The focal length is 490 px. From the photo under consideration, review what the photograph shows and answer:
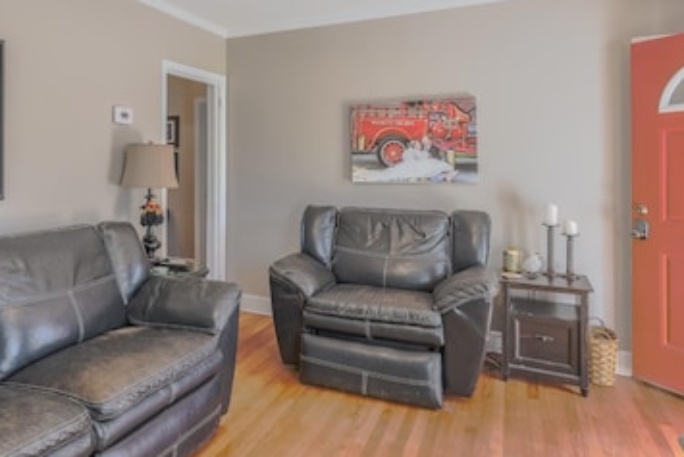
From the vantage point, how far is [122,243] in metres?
2.53

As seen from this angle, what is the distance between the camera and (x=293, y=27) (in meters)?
4.04

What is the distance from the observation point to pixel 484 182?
148 inches

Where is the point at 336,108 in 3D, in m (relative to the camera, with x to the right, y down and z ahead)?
(-0.08, -0.99, 4.02)

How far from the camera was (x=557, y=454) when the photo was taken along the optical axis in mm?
2649

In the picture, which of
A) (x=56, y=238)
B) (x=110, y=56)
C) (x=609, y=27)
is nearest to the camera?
(x=56, y=238)

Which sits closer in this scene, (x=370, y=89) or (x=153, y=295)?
(x=153, y=295)

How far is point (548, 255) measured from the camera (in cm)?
354

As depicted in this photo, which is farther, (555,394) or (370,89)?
(370,89)

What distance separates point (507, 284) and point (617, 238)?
2.74 feet

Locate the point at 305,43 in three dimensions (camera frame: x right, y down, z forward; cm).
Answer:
(-33, -157, 404)

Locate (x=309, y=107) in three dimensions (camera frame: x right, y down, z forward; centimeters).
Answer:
(-30, -103, 408)

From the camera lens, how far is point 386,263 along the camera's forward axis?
11.5 ft

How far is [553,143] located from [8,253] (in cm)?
336

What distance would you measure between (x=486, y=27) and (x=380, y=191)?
1.40m

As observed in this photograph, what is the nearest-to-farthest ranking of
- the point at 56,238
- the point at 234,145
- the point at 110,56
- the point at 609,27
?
the point at 56,238
the point at 110,56
the point at 609,27
the point at 234,145

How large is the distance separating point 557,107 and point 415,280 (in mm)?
1507

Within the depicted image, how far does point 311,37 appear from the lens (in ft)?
13.2

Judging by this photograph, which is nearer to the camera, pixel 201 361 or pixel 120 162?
pixel 201 361

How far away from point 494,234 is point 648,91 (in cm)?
124

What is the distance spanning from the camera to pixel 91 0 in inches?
107

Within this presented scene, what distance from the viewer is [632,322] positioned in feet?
11.7

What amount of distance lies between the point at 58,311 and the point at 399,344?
1.83m
